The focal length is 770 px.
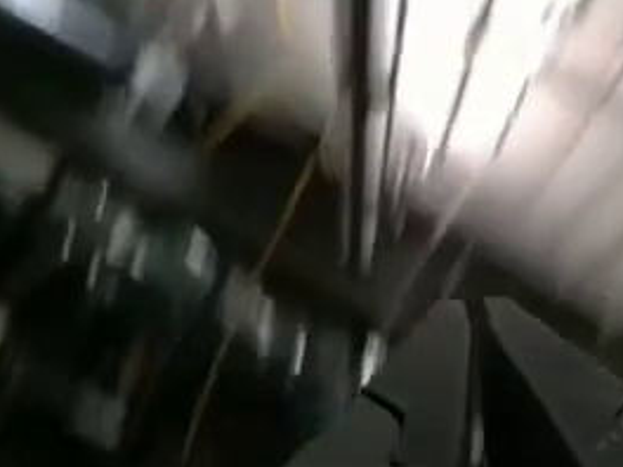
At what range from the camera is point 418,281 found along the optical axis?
499.0 cm

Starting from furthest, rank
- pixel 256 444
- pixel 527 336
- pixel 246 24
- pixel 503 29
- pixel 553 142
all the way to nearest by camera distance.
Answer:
pixel 256 444 > pixel 246 24 > pixel 553 142 > pixel 503 29 > pixel 527 336

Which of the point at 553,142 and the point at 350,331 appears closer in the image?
the point at 553,142

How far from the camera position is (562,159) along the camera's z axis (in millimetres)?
3652

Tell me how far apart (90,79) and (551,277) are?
326.3 cm

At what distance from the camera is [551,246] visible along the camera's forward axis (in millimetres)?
4599

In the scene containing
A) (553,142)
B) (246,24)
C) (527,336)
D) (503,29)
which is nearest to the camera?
(527,336)

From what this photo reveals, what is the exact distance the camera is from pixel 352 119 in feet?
8.559

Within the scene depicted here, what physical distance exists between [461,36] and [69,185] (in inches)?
108.67

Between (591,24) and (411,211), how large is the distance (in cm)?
248.9

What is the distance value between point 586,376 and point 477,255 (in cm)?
512.1

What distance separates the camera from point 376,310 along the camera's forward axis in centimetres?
491.5

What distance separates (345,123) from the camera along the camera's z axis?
2699mm

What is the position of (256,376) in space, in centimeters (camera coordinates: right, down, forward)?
(-31.4, 86.2, 476.2)

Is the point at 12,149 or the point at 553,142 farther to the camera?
the point at 12,149

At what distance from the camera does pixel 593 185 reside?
12.212 feet

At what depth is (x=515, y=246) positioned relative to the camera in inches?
192.06

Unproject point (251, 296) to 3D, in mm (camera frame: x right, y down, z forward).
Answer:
(-352, 386, 4879)

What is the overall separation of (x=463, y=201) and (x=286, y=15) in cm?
168.7

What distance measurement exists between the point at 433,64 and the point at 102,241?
7.894 feet

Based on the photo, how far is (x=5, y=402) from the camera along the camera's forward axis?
460.7 cm

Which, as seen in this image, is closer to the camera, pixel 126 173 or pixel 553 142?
pixel 553 142

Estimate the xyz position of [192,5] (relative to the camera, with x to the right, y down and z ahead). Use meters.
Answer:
(-0.612, -1.202, 4.098)
